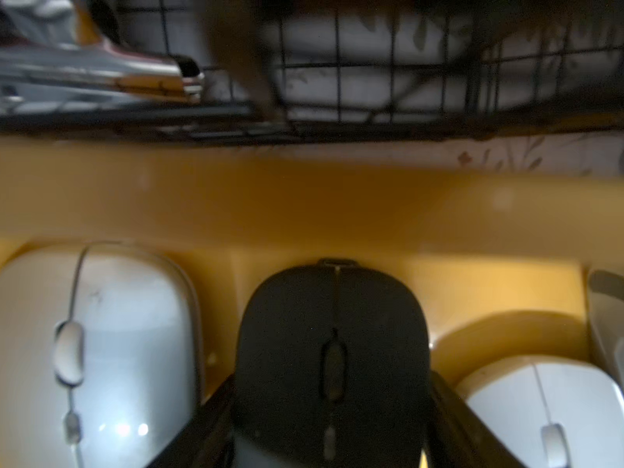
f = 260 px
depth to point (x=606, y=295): 72 mm
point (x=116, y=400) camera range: 79 mm
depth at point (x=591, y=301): 74 mm
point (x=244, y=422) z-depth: 67 mm
